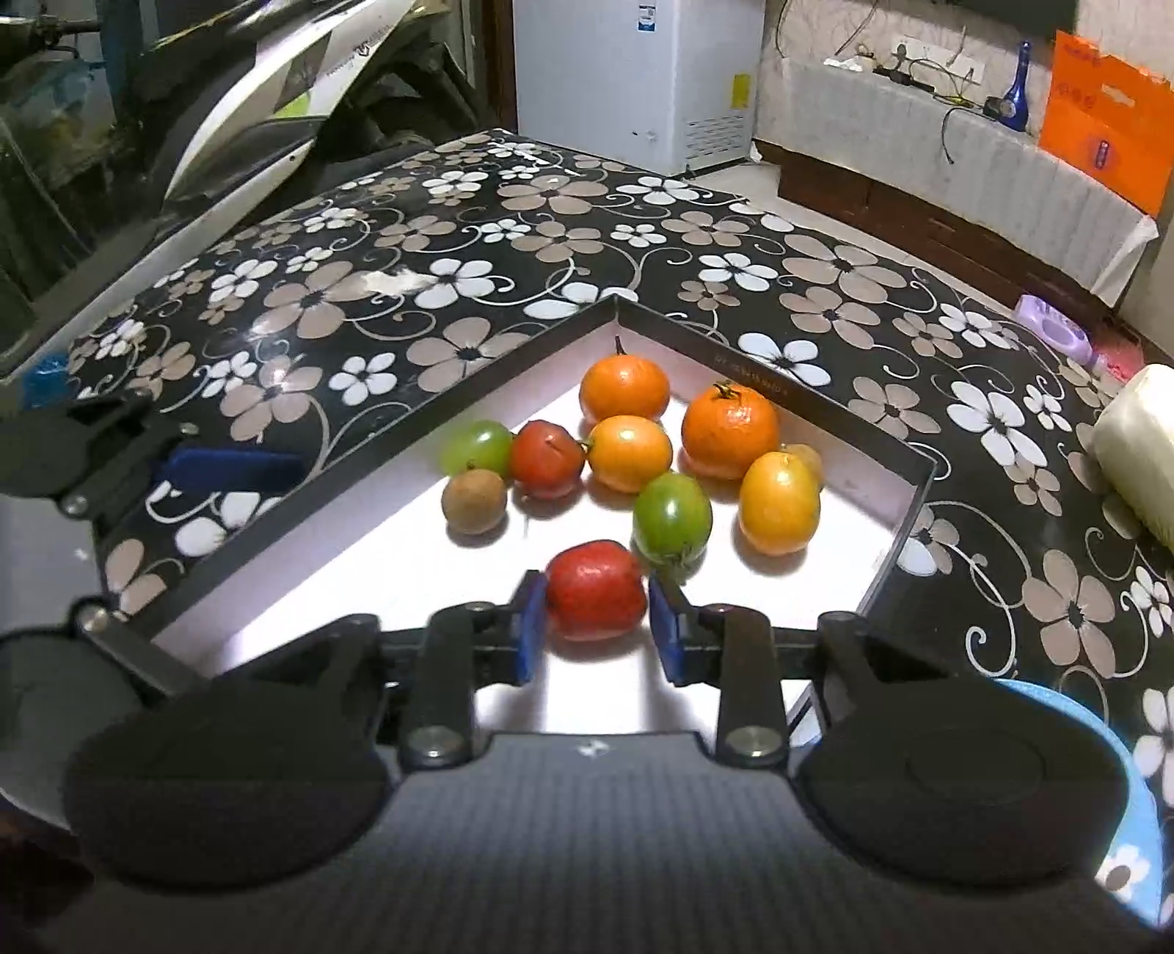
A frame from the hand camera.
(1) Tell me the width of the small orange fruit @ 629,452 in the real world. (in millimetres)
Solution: 34 millimetres wide.
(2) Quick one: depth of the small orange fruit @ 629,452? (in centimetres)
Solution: Around 21.0 centimetres.
